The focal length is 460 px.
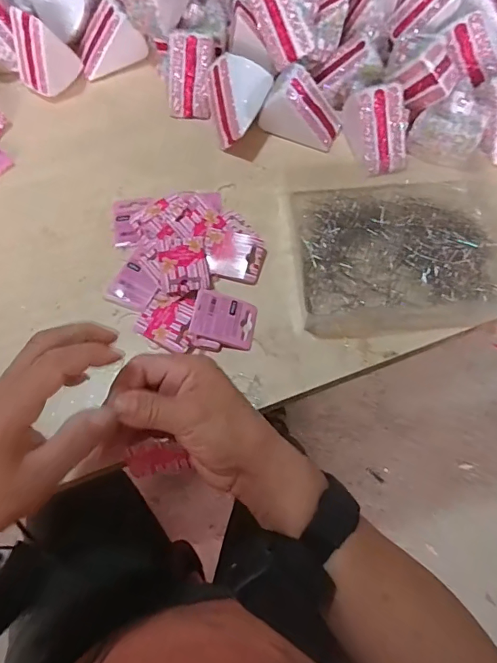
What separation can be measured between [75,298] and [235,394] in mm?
236

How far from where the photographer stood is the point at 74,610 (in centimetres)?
47.2

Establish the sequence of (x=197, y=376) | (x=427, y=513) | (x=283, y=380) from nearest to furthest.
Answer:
(x=197, y=376)
(x=283, y=380)
(x=427, y=513)

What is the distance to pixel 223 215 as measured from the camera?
486 mm

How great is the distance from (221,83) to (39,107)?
23.3 centimetres

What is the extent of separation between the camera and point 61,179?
1.675 feet

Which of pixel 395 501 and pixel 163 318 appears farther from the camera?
pixel 395 501

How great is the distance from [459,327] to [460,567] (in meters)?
0.815

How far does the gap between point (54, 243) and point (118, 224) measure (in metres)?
0.071

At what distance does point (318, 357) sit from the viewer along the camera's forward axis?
435 mm

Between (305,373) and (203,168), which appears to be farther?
(203,168)

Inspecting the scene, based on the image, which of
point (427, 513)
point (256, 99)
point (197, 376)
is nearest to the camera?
point (197, 376)

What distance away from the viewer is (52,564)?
48.0 cm

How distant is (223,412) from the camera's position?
0.288 m

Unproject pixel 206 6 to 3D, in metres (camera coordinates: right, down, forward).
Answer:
(-0.050, -0.391, 0.536)

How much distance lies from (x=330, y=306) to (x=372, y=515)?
792 millimetres

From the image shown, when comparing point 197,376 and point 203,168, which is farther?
point 203,168

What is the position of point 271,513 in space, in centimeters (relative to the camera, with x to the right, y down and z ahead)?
(1.4, 11.4, 30.0)

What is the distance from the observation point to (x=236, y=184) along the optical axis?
0.513 m

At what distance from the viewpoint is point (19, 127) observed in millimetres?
529

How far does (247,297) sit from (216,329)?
2.22 inches

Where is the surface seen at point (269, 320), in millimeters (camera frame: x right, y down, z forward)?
(21, -11, 453)

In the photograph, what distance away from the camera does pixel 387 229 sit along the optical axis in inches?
19.13
